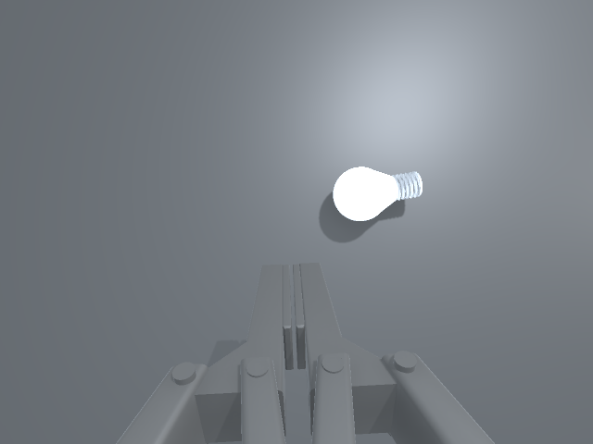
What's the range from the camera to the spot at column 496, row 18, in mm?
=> Depth: 184 millimeters.
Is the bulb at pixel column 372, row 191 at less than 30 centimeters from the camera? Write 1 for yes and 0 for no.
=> 1
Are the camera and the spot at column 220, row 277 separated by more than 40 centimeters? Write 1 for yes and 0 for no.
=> 0
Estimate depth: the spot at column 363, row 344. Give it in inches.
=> Its depth is about 6.3 inches.
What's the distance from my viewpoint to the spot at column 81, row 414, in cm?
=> The spot at column 81, row 414 sits about 15.2 centimeters away.
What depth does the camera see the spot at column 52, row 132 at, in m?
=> It's 0.170 meters away.
